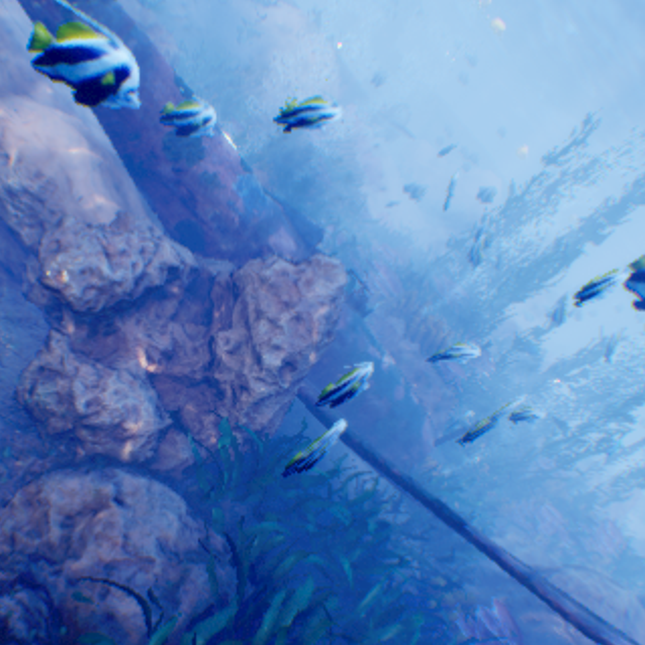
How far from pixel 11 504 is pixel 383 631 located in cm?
409

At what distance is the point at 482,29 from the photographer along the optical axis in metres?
58.3

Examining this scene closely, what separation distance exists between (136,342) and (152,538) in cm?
227

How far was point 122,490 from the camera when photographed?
562cm

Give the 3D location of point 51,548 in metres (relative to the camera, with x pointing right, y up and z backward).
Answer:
(-2.25, -1.88, -4.92)

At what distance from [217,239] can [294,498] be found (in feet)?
12.0

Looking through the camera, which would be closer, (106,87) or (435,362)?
(106,87)

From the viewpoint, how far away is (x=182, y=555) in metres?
5.61

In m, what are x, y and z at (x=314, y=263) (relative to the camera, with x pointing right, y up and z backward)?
(-0.14, 0.61, -7.26)

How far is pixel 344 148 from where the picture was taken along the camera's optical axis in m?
25.7

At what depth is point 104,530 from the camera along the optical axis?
5.16 m

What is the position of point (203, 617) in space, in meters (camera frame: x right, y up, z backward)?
(-0.94, -2.32, -4.78)

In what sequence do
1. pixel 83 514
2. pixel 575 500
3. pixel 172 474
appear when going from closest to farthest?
pixel 83 514 → pixel 172 474 → pixel 575 500

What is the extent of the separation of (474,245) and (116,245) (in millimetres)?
8111

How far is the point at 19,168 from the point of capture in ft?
23.2

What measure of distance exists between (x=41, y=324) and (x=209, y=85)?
13.0m

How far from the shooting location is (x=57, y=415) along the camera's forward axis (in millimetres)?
6129

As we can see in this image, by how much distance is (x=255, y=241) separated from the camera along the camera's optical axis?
354 inches

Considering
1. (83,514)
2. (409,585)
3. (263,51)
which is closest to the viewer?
(83,514)

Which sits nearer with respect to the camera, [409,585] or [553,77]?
[409,585]

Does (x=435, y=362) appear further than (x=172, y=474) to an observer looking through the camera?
Yes

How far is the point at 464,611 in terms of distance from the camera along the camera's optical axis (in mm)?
8909

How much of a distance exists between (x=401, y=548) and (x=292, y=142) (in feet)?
53.5
